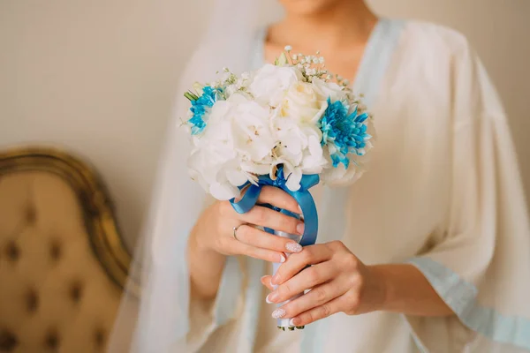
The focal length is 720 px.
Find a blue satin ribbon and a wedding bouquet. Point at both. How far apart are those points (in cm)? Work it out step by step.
Blue satin ribbon: at (297, 196), depth ≈ 84.3 cm
Wedding bouquet: at (278, 134), depth ≈ 79.8 cm
Difference across the image ≈ 7.3 cm
Depth difference = 84.3 − 79.8 = 4.5 cm
Distance = √(difference across the image² + depth difference²) = √(7.3² + 4.5²) = 8.6 cm
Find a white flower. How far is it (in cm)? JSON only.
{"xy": [232, 146], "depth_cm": 79.3}
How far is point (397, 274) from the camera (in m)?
0.99
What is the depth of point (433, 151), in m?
1.06
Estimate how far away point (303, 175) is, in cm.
83.1
